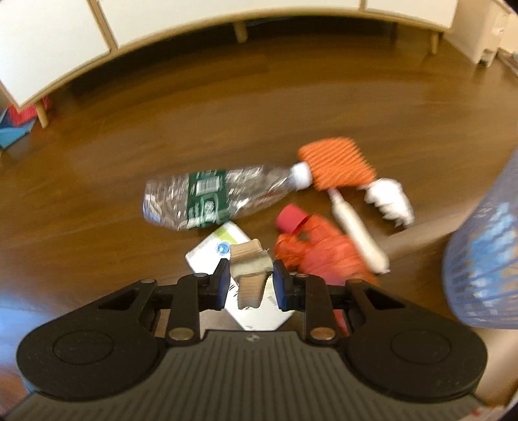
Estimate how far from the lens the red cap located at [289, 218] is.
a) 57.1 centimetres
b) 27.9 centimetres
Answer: b)
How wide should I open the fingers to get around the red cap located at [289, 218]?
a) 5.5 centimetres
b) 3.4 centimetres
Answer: b)
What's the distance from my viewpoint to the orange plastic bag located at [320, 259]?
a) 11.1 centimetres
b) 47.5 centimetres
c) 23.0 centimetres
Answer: c)
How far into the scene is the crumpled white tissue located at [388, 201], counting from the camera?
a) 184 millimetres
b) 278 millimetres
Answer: b)
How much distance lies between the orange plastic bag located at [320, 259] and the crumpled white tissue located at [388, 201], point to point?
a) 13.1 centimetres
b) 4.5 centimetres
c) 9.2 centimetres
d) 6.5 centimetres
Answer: a)
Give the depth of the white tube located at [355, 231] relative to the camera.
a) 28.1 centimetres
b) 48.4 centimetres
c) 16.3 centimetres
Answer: a)
